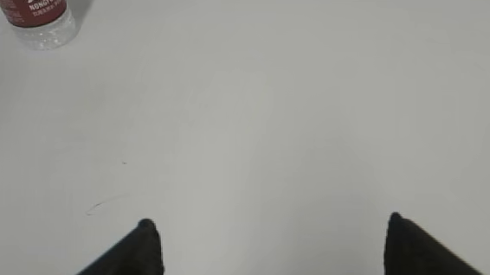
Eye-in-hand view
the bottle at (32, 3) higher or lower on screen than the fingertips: higher
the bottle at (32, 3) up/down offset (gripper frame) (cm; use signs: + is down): -3.9
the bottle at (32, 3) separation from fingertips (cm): 43.8
